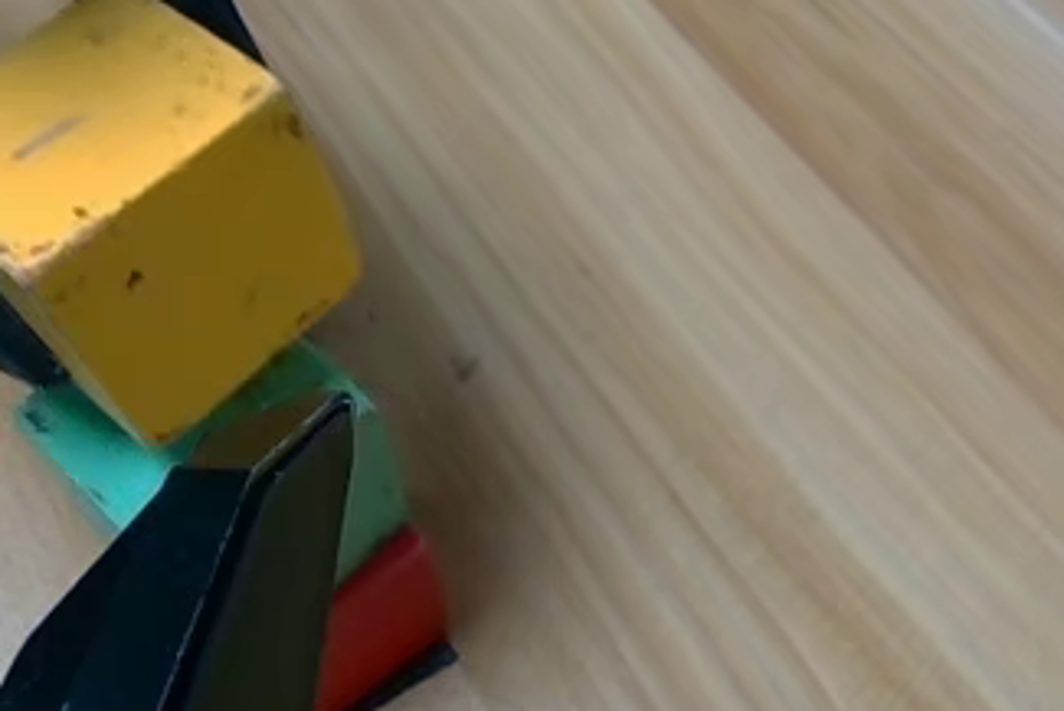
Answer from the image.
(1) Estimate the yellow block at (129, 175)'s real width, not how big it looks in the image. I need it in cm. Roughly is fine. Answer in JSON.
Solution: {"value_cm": 6}
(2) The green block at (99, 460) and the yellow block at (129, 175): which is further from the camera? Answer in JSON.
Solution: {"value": "green block"}
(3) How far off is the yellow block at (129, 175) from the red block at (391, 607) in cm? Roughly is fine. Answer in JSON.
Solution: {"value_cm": 10}
